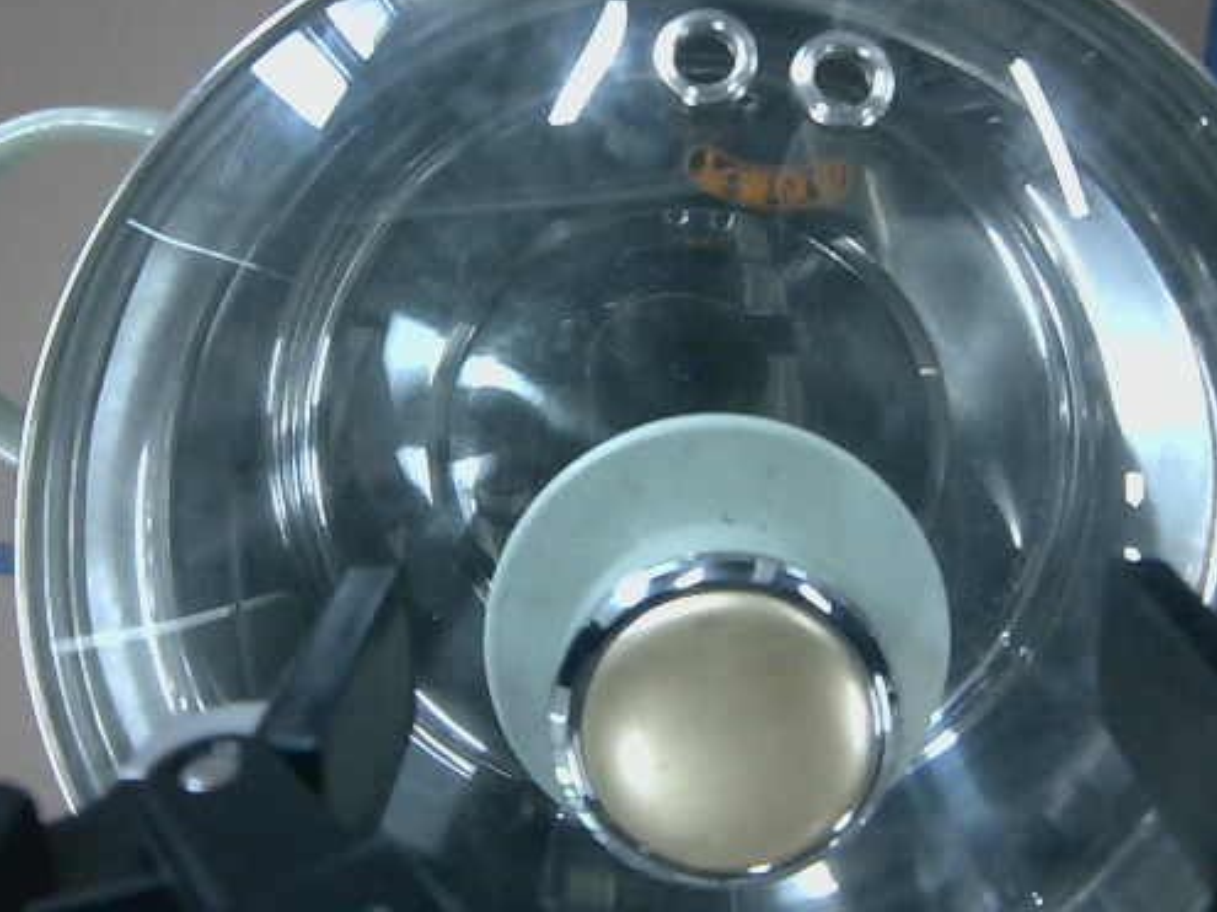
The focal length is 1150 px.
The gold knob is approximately 3.7 centimeters in width.
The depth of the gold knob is 14.1 centimeters.
